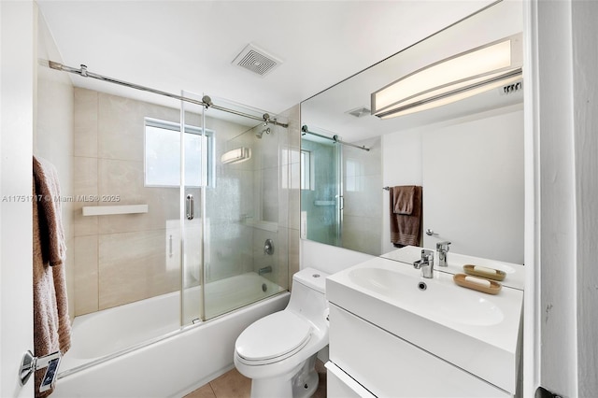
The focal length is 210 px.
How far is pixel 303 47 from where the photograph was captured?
1.22 m

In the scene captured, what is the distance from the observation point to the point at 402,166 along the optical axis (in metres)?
1.28

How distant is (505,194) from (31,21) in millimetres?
1703

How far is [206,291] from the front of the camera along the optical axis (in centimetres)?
168

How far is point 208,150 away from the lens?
168 cm

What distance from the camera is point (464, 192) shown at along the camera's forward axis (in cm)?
107

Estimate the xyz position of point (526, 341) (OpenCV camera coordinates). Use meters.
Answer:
(0.32, 0.20, 0.30)

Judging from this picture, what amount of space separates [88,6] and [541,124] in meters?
1.64

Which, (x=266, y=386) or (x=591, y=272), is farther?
(x=266, y=386)

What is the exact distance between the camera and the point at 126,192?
1.89 m

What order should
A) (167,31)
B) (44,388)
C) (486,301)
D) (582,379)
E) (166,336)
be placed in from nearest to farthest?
(582,379)
(44,388)
(486,301)
(167,31)
(166,336)

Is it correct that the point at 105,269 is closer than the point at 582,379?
No

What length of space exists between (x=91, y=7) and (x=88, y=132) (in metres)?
1.10

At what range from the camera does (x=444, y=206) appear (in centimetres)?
114

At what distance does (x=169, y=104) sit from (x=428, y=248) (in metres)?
2.41

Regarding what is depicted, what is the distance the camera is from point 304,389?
4.75ft

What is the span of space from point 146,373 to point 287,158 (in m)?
1.85

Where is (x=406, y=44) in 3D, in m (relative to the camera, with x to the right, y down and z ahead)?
(0.60, -0.86, 1.19)

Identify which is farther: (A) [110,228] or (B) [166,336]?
(A) [110,228]

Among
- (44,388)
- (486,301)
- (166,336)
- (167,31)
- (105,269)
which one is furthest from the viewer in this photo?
(105,269)

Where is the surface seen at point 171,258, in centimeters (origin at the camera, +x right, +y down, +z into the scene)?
(-127, 59, 212)

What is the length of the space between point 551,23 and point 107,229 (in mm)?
2523

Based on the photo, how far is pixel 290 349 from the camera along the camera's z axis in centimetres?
125
